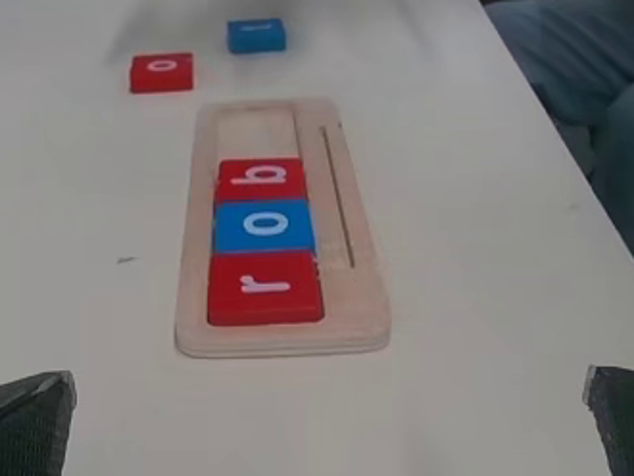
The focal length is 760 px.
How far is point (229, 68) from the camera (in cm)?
39.3
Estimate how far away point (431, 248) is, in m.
0.254
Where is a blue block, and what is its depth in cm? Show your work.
Location: (244, 225)
Edge pixels: (216, 226), (312, 226)
Apparent size = 312 − 216 = 96 px
Actual size ≈ 3.2 cm
Distance from the camera = focal length × actual size ÷ apparent size = 760 × 3.2 ÷ 96 = 25.3 cm
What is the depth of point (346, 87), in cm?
36.6
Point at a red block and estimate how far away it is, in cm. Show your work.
Location: (258, 288)
Edge pixels: (211, 291), (320, 286)
Apparent size = √((320 − 211)² + (291 − 286)²) = 109 px
Actual size ≈ 3.3 cm
Distance from the camera = focal length × actual size ÷ apparent size = 760 × 3.3 ÷ 109 = 23.0 cm
